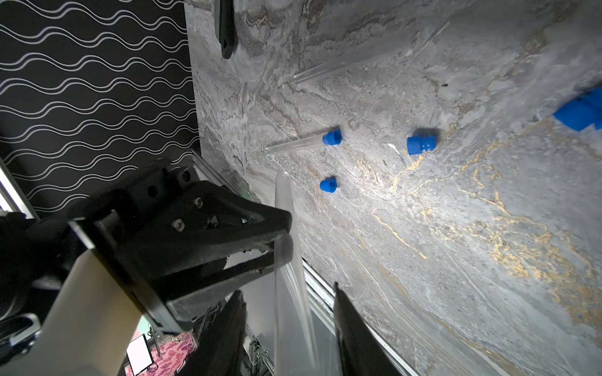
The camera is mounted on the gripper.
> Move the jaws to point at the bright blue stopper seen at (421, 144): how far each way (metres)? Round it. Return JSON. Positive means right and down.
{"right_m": 0.11, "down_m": -0.04}
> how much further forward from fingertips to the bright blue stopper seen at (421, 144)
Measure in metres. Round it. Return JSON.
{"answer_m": 0.12}
